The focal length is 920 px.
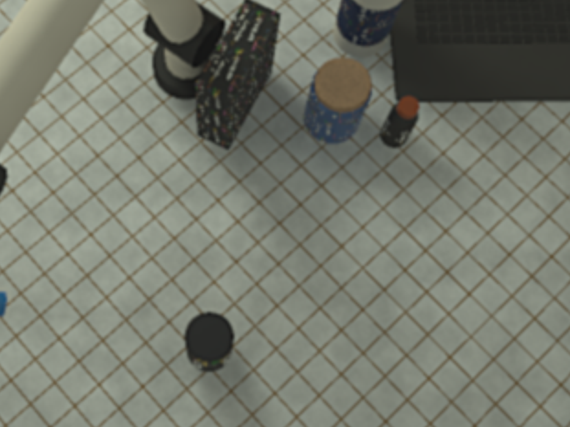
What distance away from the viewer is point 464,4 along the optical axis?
4.972ft

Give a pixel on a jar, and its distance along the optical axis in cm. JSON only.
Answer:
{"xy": [338, 99], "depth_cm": 131.5}

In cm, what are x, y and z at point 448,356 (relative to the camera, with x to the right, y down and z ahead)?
(23.4, 20.6, 136.4)

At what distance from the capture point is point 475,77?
1481 mm

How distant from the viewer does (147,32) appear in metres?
1.310

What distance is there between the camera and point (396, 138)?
1.409 meters

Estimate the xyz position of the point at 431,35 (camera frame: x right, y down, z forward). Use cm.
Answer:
(23.4, -28.5, 149.5)

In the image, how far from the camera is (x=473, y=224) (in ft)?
4.672

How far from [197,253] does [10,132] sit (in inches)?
20.10

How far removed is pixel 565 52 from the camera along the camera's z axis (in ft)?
4.940

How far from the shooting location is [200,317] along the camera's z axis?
48.29 inches

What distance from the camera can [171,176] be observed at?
1.406 meters
